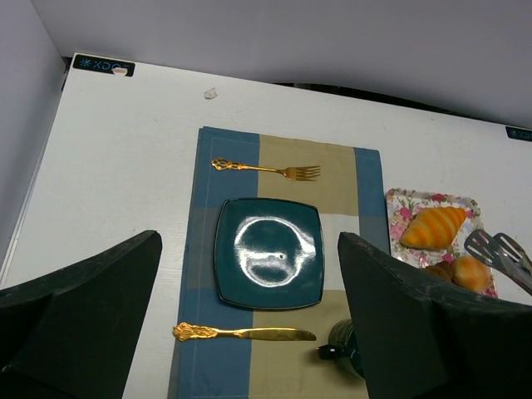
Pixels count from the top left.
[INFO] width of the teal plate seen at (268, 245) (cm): 18.3
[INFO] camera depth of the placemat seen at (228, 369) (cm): 48.6
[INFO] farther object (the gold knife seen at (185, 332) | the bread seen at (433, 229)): bread
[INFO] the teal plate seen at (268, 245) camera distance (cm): 54.0
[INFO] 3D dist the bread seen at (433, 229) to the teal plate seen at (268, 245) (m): 0.310
